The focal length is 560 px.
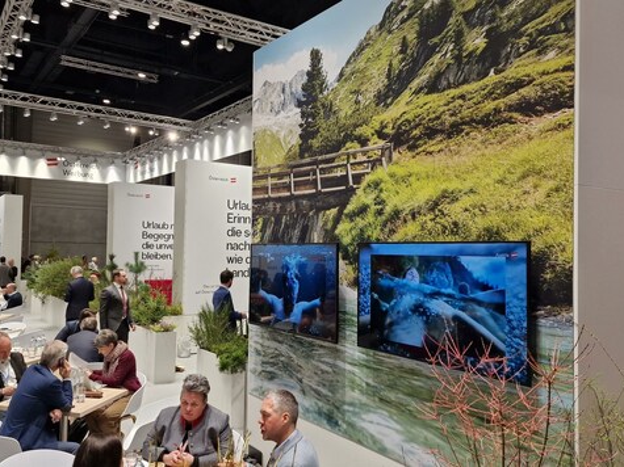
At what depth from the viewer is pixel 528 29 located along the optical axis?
295 cm

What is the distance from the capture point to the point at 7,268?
537 inches

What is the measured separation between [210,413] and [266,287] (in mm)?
1715

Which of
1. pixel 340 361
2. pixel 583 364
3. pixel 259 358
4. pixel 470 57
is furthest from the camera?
pixel 259 358

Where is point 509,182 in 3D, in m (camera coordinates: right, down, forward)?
(1.03, -0.27, 3.00)

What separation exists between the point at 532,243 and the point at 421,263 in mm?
690

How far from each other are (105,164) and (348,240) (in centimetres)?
1550

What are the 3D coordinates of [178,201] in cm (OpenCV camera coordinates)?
(-224, -54, 919)

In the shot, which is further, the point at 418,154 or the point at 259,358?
the point at 259,358

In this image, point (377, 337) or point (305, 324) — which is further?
point (305, 324)

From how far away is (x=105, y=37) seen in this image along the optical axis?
10.6m

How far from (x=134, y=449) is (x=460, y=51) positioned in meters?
3.25

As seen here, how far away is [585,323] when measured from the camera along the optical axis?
2.71 metres

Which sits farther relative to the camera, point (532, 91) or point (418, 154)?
point (418, 154)

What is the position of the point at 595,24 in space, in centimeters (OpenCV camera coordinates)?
(138, -102, 282)

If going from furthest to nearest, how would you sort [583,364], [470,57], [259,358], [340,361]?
[259,358] → [340,361] → [470,57] → [583,364]

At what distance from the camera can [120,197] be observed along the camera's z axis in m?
12.2

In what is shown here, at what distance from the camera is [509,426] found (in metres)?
1.47

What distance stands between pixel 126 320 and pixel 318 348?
13.4 ft

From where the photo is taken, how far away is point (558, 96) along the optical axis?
9.23ft

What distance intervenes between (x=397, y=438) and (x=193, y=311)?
6096 millimetres

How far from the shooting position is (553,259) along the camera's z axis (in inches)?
110

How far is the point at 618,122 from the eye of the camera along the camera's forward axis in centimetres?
294
